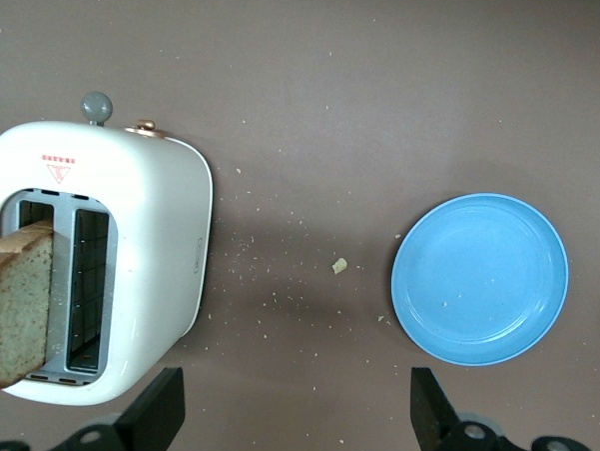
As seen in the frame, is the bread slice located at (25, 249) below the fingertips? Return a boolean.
false

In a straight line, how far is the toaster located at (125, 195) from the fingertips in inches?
7.7 inches

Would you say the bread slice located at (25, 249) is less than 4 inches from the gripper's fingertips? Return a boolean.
false

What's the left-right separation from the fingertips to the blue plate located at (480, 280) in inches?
7.6 inches to the right

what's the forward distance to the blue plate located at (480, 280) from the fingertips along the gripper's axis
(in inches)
11.2 inches

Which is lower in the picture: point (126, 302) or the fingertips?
the fingertips

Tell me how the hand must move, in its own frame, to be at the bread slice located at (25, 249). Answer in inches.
7.6 inches to the left; 1.6 inches up; 4.0 inches forward

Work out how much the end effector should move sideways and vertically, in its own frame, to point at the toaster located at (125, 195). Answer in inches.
5.3 inches to the left; 3.0 inches up

